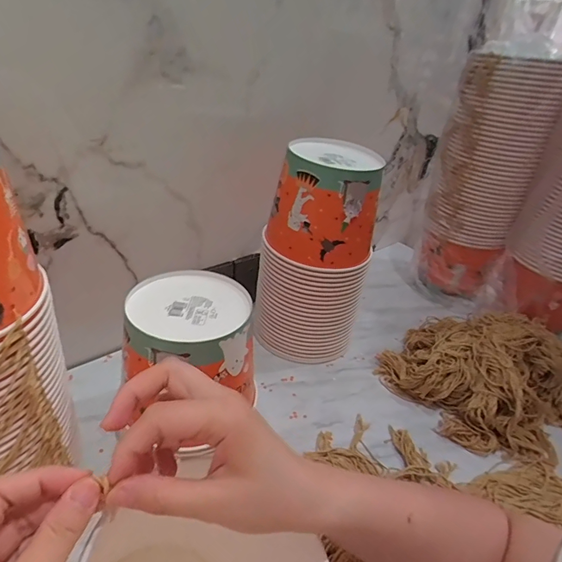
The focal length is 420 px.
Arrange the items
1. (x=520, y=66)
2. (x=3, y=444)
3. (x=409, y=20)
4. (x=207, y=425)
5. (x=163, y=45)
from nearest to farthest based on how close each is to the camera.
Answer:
1. (x=207, y=425)
2. (x=3, y=444)
3. (x=163, y=45)
4. (x=520, y=66)
5. (x=409, y=20)

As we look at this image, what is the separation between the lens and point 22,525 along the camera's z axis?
0.751 ft

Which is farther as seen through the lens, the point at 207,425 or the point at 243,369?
the point at 243,369

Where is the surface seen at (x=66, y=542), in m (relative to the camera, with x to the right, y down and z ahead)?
(-0.108, 0.131, 0.210)

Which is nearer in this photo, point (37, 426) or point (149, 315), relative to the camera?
point (37, 426)

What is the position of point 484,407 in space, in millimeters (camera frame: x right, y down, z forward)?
(267, 165, 551)

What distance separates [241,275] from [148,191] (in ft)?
0.76

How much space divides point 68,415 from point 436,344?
19.31 inches

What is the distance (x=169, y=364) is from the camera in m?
0.27

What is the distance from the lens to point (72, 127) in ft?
1.49

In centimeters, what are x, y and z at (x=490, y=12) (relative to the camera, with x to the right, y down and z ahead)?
(51.1, -65.6, 102.7)

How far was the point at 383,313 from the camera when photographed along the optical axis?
2.615 ft

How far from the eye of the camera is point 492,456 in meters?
0.54

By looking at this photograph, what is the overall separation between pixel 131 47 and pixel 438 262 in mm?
617

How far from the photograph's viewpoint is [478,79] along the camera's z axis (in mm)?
682

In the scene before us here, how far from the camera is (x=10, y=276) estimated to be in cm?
30.8

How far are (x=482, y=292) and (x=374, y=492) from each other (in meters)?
0.64

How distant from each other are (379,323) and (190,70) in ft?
1.67

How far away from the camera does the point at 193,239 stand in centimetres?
62.0

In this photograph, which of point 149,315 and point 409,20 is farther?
point 409,20

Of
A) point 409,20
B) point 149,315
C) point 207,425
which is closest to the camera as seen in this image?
point 207,425

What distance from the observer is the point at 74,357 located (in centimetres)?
63.1

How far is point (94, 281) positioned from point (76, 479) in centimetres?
38.4
